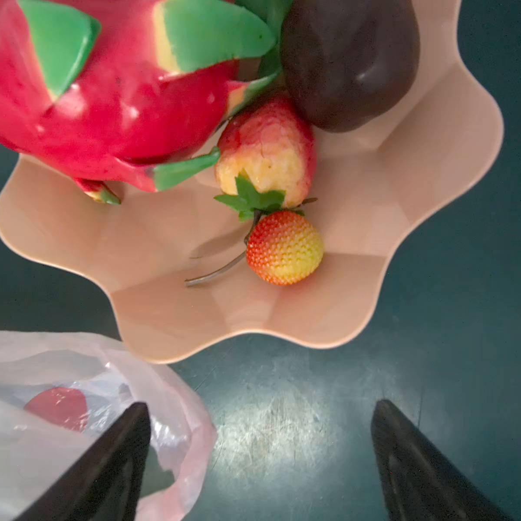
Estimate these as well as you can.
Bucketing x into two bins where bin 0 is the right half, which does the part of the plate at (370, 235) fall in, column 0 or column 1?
column 0
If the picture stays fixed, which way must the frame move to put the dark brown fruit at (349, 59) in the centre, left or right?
right
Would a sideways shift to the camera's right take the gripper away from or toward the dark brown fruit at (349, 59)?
toward
